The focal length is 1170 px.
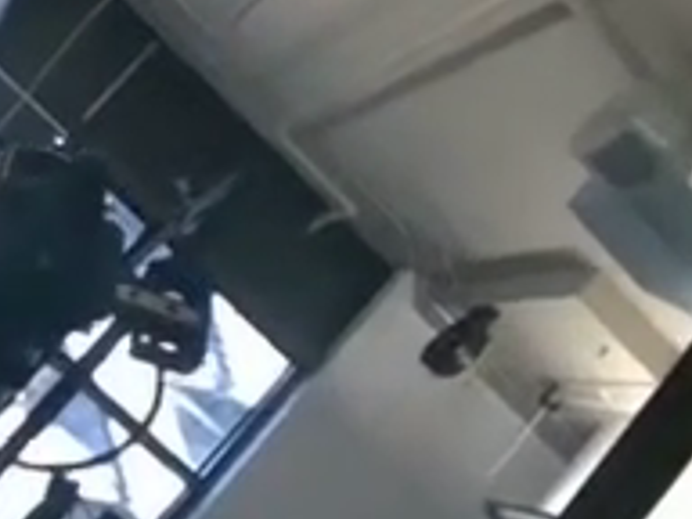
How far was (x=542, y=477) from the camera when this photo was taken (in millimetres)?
4993

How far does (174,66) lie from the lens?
4656mm

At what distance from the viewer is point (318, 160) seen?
4.842m

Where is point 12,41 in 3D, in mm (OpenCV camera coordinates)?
(-1263, -819, 4396)

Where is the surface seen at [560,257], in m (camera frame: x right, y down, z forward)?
(0.739, 0.007, 4.314)

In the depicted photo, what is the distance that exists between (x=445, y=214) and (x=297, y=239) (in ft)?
1.973

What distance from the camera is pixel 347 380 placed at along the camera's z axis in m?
4.721

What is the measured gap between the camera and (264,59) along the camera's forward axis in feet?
15.029

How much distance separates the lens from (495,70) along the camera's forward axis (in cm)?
379.7

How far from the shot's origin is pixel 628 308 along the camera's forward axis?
166.19 inches

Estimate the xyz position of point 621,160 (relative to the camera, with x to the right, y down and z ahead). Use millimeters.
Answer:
(704, -247, 3238)

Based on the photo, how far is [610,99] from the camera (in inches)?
129.61

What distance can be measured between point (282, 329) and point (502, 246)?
901 millimetres

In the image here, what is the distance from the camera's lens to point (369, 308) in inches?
190.31
